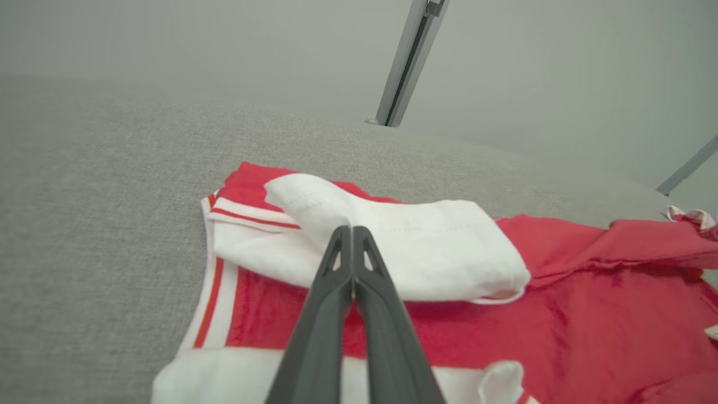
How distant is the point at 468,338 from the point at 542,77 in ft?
2.346

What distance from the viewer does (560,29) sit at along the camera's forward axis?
0.556 m

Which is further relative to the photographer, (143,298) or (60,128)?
(60,128)

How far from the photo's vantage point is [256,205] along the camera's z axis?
15.4cm

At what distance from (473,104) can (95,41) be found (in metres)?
0.795

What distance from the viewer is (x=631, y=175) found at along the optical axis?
864mm

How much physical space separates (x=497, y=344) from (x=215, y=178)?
198 mm

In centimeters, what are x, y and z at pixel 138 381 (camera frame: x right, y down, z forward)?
(-8.3, 6.3, 9.8)

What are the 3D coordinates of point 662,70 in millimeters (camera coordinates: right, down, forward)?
(744, -352, 632)

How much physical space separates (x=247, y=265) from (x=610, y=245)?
23.3 cm

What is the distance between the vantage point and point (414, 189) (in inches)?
9.27

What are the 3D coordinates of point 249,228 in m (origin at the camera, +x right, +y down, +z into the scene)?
(-0.058, 0.008, 0.142)

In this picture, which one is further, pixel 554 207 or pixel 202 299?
pixel 554 207

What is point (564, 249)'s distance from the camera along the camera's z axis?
7.22 inches

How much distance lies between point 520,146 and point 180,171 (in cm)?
81.0

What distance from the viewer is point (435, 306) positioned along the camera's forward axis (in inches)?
5.71

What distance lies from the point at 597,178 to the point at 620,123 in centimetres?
49.4

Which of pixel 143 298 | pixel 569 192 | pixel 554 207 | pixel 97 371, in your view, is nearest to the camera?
pixel 97 371

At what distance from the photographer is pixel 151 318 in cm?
11.4

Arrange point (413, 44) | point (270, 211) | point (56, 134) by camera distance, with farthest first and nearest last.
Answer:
point (413, 44)
point (56, 134)
point (270, 211)

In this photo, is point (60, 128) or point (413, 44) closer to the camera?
point (60, 128)

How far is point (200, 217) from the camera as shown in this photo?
158 millimetres

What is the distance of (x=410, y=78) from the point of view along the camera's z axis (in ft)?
1.980
